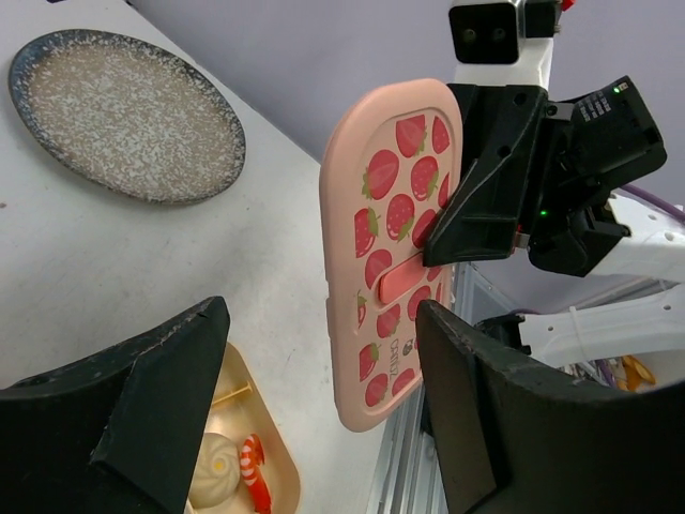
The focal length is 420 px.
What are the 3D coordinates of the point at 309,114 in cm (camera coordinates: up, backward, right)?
(25.2, -71.9, -4.2)

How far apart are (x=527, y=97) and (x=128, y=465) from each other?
0.25 meters

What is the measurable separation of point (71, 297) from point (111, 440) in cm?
37.3

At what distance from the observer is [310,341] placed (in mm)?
528

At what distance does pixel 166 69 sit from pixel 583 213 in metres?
0.56

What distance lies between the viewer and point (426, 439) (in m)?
0.56

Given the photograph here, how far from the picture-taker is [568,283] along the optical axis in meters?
0.82

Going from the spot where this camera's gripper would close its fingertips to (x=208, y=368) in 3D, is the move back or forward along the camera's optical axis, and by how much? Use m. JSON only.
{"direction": "back", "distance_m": 0.018}

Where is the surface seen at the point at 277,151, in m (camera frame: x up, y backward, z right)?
(0.175, -0.670, -0.090)

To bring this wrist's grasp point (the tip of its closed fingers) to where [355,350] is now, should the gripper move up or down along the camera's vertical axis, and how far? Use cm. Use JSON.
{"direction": "down", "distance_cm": 2.6}

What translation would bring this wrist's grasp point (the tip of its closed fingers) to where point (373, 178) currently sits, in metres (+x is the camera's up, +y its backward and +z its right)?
(0.051, -0.023, 0.021)

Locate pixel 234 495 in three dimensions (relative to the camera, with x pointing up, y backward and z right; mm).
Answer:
(-214, -381, -91)

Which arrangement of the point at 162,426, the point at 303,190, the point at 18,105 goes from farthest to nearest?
1. the point at 303,190
2. the point at 18,105
3. the point at 162,426

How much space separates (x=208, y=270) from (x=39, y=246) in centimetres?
16.6

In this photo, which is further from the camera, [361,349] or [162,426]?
[361,349]

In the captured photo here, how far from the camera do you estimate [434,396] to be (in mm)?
124

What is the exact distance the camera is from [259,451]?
402mm

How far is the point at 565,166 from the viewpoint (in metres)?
0.30

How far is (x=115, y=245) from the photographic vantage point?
0.44 meters

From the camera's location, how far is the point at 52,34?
49.5 centimetres

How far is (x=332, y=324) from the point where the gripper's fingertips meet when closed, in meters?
0.04

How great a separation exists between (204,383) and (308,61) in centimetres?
64.0

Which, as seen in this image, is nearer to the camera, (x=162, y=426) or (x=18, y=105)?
(x=162, y=426)

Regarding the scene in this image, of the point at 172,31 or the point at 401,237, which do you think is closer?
the point at 401,237

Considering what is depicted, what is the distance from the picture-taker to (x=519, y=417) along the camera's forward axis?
0.07m

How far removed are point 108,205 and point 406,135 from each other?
1.280ft

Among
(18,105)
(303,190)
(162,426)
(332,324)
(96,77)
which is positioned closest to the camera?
(162,426)
